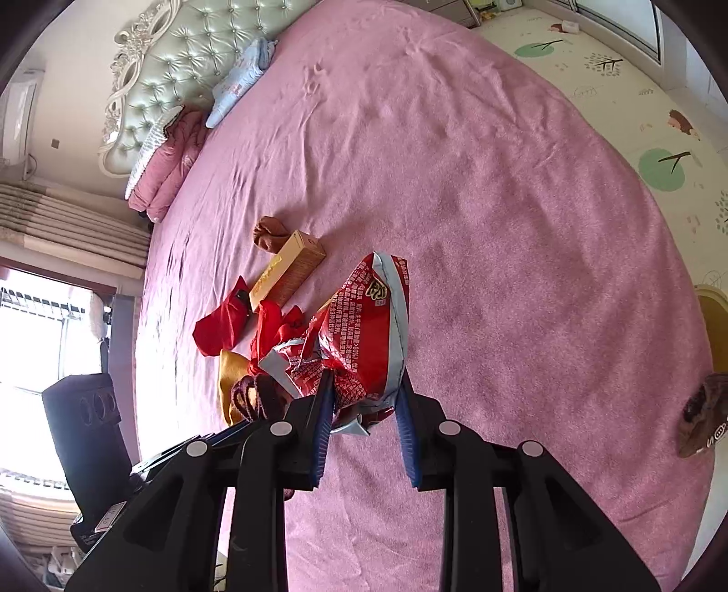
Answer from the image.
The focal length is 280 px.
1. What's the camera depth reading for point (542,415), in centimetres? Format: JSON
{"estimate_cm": 16.8}
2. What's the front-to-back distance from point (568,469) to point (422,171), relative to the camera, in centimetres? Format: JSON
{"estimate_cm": 13.4}
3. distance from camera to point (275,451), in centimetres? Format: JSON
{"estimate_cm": 6.8}
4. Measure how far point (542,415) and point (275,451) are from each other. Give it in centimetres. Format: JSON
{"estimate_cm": 19.4}
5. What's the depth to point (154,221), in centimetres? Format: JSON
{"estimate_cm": 138.3}
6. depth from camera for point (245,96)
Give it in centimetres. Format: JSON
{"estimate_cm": 89.8}
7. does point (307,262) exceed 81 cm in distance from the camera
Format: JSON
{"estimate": false}
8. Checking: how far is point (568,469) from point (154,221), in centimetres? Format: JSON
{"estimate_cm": 206.8}
